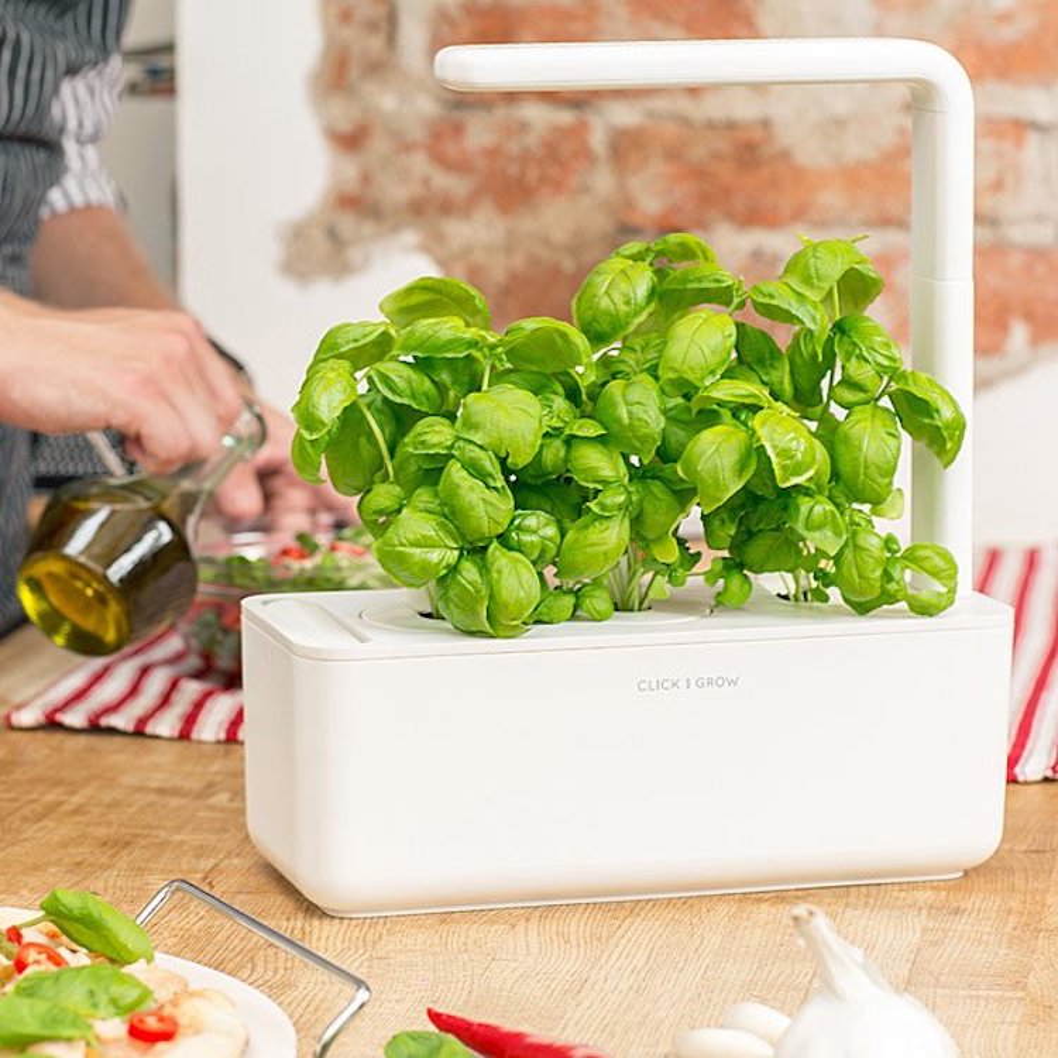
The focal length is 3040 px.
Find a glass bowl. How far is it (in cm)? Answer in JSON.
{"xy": [267, 574], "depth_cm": 155.7}
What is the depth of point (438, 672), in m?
1.206
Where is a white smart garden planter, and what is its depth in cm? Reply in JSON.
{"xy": [673, 682], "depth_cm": 122.6}
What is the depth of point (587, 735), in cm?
122.3
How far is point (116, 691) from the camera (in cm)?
157.5
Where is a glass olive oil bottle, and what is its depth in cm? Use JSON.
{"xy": [123, 550], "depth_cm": 147.2}
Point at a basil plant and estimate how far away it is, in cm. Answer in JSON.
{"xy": [631, 442], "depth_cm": 120.1}
